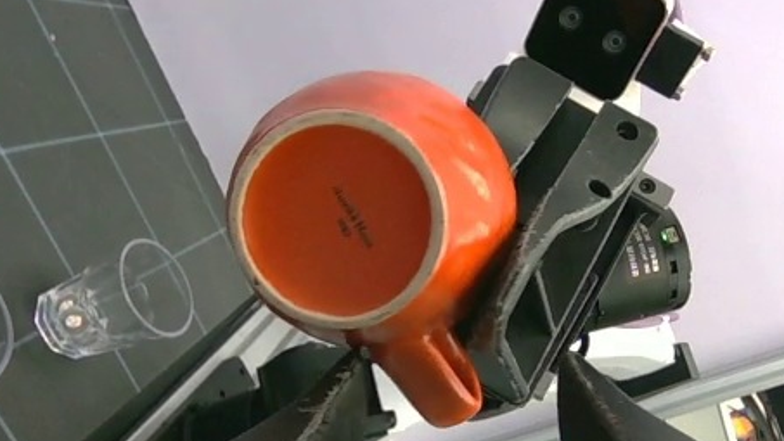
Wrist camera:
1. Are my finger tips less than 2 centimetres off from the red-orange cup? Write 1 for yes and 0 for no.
0
